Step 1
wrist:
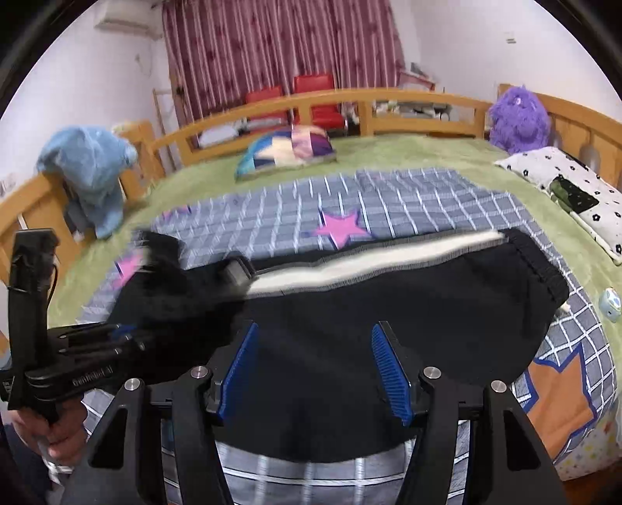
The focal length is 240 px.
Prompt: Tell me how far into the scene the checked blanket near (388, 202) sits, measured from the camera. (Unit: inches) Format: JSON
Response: {"value_in": 18.5}

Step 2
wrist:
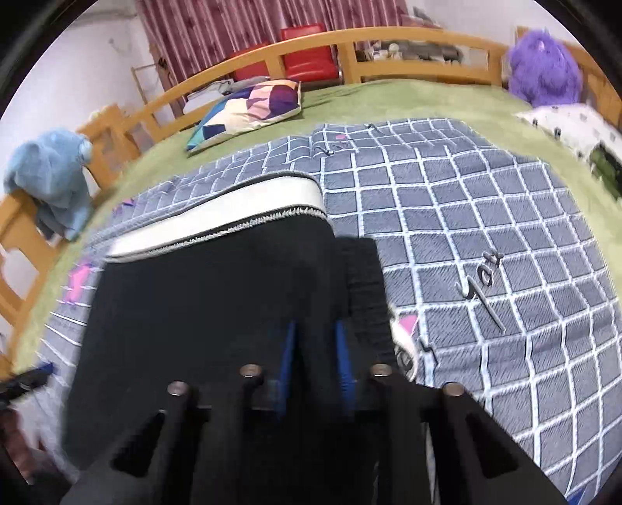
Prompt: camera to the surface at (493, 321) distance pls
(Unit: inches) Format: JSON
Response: {"value_in": 5.6}

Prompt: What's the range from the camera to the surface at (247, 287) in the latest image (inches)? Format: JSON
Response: {"value_in": 5.8}

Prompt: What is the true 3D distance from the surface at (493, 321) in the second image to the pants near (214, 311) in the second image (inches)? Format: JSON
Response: {"value_in": 7.9}

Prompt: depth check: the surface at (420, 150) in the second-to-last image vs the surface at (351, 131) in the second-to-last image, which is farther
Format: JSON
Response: {"value": "surface at (351, 131) in the second-to-last image"}

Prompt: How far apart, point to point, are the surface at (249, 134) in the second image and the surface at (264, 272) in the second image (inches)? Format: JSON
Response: {"value_in": 21.6}

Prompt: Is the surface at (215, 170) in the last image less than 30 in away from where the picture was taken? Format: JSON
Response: {"value": true}

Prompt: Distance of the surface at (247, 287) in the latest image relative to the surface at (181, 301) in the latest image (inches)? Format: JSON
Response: {"value_in": 2.3}

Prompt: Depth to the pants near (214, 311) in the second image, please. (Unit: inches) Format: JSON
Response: {"value_in": 5.8}

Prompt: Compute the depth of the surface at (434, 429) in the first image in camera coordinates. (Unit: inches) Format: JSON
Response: {"value_in": 1.9}

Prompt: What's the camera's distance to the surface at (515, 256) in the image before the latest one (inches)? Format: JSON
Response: {"value_in": 9.7}

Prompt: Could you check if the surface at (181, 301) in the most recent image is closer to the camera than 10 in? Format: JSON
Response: {"value": true}

